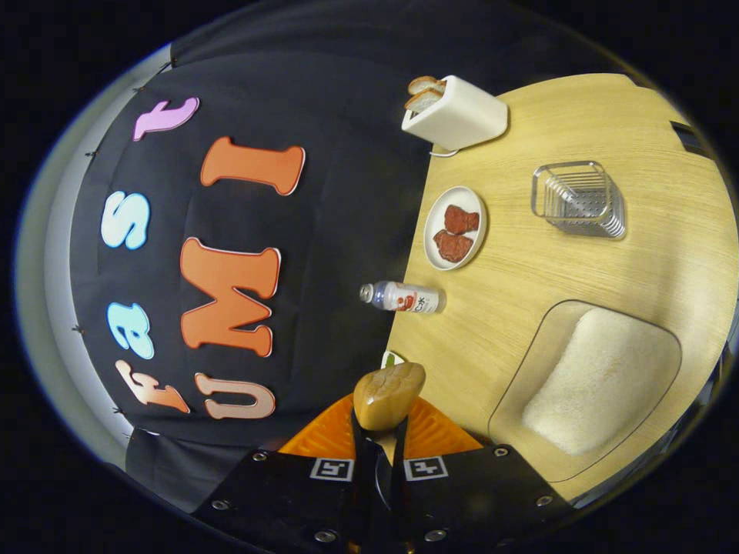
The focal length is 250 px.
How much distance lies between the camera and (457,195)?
51.2cm

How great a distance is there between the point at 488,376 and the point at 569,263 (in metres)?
0.27

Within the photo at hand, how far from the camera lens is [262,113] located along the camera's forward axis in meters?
0.53

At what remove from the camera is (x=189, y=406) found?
2.222 ft

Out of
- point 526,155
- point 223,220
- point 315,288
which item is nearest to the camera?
point 526,155

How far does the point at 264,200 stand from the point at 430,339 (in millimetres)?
611

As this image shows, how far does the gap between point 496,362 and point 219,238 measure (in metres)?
0.74

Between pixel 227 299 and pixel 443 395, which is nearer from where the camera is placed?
pixel 443 395

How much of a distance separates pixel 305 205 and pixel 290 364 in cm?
58.2

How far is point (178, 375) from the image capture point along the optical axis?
0.64 meters

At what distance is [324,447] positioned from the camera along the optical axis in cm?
7.4

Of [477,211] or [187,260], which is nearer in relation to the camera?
[477,211]

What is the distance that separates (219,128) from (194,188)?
0.744ft

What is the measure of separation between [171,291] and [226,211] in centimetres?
32.5

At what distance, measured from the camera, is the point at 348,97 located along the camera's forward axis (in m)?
0.58

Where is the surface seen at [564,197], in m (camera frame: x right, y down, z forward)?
(0.263, -0.126, 0.239)

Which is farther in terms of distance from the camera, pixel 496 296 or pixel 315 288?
pixel 315 288

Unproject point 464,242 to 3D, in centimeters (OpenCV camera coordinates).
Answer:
(20.0, -8.3, 48.7)

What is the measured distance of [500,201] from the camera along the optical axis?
403 millimetres

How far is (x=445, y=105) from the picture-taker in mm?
321

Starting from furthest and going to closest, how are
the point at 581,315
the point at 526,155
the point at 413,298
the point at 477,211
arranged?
the point at 413,298 > the point at 477,211 > the point at 526,155 > the point at 581,315

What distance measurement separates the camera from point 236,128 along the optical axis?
51.9cm

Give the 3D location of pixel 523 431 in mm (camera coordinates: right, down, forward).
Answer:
(246, 280, 260)
